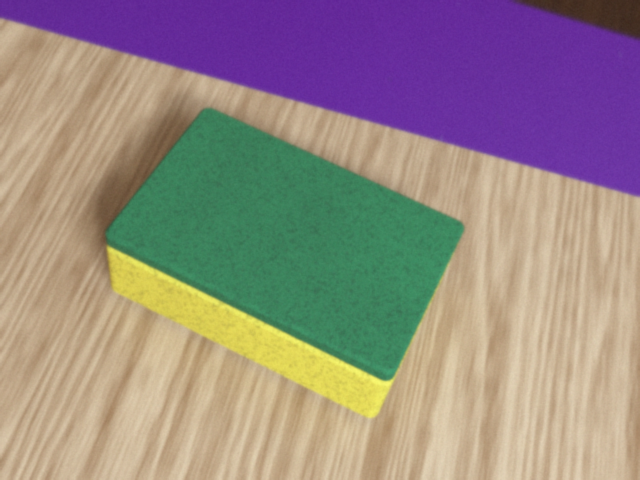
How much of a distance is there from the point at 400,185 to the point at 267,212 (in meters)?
0.070

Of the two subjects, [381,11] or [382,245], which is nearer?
[382,245]

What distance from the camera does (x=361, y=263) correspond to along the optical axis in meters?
0.259

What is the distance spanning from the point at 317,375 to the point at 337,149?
98 mm

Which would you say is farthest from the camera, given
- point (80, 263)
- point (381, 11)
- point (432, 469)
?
point (381, 11)

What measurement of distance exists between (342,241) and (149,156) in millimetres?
87

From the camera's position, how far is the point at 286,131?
326 millimetres

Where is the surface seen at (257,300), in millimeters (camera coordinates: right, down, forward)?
(-17, 17, 247)

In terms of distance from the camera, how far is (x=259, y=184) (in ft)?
0.886

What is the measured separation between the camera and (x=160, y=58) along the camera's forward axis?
1.115ft

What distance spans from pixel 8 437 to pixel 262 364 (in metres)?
0.074

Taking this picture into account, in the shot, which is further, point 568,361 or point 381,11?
point 381,11

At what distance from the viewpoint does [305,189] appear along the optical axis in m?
0.271

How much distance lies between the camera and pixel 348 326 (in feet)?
0.807

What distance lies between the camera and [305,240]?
261 millimetres

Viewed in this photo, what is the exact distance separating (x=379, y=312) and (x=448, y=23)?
6.68 inches

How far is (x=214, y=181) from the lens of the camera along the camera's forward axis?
0.268m

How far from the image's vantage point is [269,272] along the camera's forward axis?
0.253m

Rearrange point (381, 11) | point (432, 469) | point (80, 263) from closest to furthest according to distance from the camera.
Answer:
point (432, 469), point (80, 263), point (381, 11)

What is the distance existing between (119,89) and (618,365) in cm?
19.8

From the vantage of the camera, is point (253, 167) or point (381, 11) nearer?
point (253, 167)

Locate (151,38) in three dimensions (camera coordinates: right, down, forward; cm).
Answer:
(-6.5, -7.8, 34.5)

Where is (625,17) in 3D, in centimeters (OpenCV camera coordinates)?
(50.2, -36.5, 147.1)
